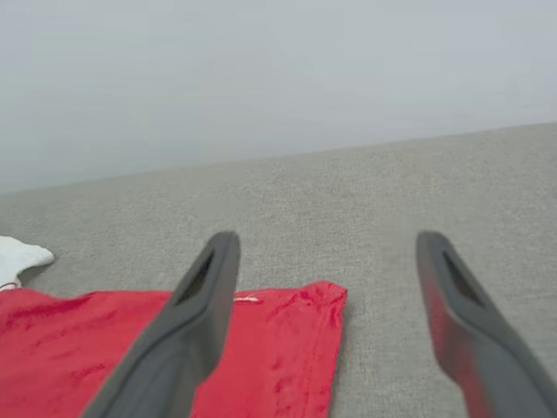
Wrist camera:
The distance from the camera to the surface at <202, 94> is 648 mm.
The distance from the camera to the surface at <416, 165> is 422 mm.
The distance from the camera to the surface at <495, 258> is 300 mm.
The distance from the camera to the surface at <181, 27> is 596 mm.
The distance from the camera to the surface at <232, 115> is 658 mm.
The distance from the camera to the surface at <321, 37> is 579 mm.
